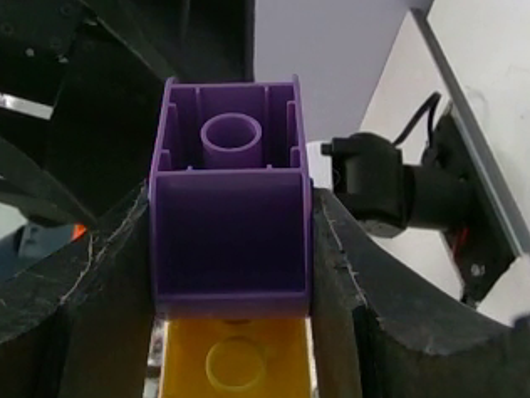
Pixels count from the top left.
<question>What does the purple lego measure across? Tell me briefly.</question>
<answer>The purple lego is approximately 3.1 cm in width.</answer>
<question>what depth is the yellow brick at
Tell me briefly.</question>
<answer>The depth of the yellow brick is 13.5 cm.</answer>
